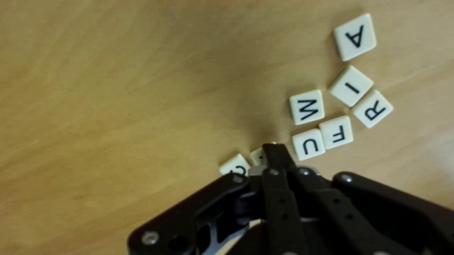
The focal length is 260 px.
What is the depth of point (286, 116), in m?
0.163
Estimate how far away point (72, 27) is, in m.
0.135
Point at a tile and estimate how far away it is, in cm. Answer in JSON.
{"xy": [353, 34], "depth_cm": 13.7}
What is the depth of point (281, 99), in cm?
15.8
